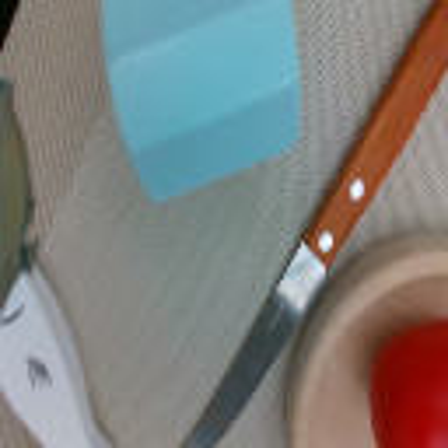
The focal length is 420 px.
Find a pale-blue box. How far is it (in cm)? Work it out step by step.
Location: (204, 92)
Edges: (113, 99), (299, 99)
Apparent span = 299 − 113 = 186 px
Actual span ≈ 4.7 cm
Depth = focal length × actual span / apparent span = 420 × 4.7 / 186 = 10.6 cm
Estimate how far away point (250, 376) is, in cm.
19.8
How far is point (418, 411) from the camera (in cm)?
16.6
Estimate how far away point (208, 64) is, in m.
0.106
